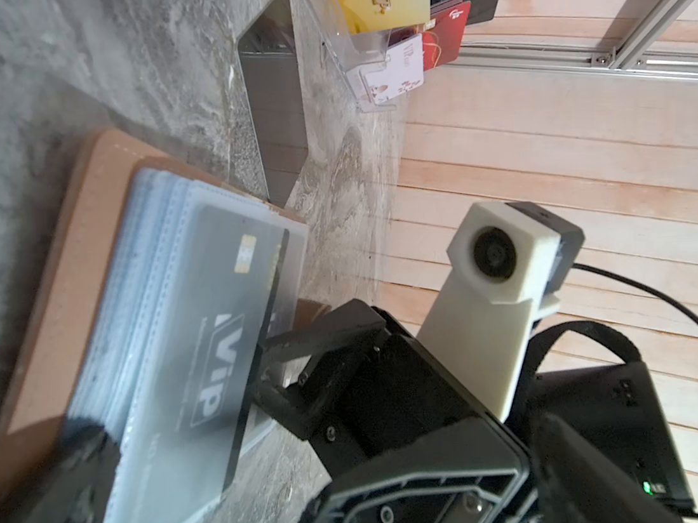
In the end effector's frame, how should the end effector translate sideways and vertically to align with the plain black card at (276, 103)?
Left: 0.6 in, up: 1.5 in.
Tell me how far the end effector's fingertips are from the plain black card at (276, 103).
Approximately 5.2 in.
